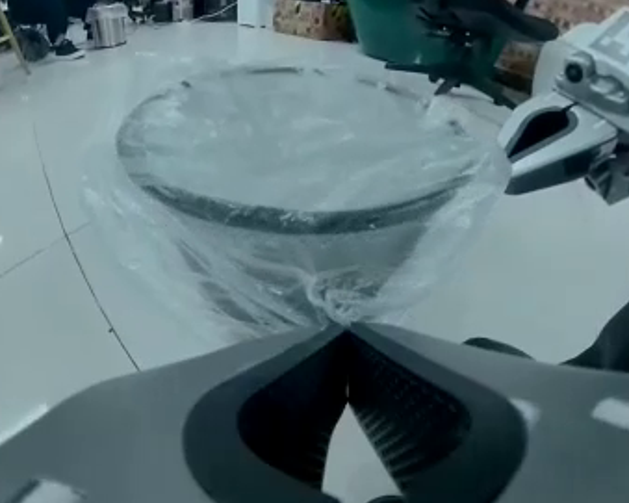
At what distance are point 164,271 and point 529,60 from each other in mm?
2338

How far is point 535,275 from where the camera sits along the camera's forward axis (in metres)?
0.42

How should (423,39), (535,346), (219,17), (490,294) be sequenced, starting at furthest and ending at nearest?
(219,17)
(423,39)
(490,294)
(535,346)

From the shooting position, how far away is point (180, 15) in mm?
2505

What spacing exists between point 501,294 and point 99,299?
59.8cm

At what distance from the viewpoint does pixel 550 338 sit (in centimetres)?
33.9

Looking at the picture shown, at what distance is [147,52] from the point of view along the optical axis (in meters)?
1.32

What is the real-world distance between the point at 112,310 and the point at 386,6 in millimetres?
1847

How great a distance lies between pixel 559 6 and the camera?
95.1 centimetres

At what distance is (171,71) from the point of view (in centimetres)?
105.6

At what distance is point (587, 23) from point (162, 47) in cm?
271.3

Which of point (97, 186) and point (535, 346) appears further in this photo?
point (97, 186)

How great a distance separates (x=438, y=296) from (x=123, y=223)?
1.739 ft

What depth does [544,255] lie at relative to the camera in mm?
446

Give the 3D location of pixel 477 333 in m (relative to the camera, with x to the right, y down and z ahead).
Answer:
(0.222, 0.122, 0.355)

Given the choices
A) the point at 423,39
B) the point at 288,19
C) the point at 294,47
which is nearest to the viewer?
the point at 423,39

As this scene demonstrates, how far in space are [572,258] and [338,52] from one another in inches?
70.72

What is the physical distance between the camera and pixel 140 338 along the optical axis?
1.088ft

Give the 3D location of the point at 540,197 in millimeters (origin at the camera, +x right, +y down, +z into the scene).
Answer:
(577, -116, 574)

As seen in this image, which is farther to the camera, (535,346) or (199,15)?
(199,15)

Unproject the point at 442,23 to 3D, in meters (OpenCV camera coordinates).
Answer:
(0.498, -0.895, 0.804)

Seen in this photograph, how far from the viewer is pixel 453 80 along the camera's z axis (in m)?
0.88
